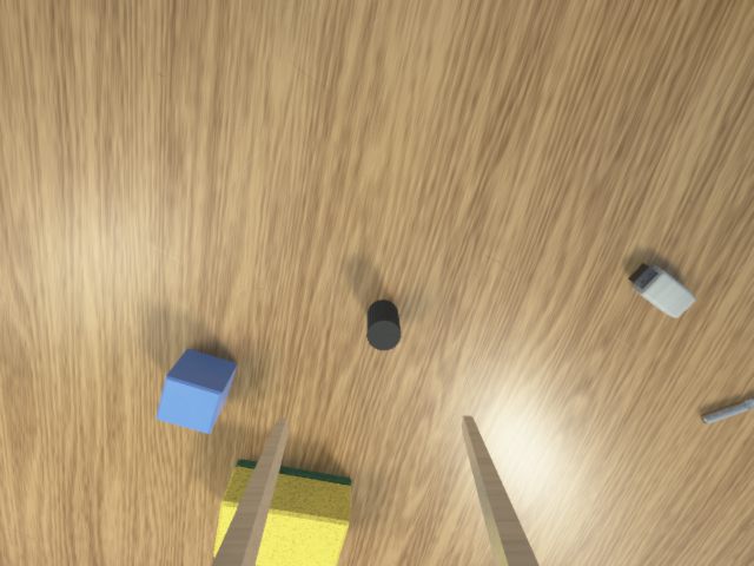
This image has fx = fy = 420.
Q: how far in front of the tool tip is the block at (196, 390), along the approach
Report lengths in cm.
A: 8.1
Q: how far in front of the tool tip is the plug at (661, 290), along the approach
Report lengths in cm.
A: 10.5
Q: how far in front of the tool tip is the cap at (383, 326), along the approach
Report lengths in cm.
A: 8.7
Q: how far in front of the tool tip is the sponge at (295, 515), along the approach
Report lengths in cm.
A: 7.6
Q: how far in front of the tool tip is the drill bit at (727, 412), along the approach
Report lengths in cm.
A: 11.2
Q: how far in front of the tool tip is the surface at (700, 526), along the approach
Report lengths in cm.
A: 11.7
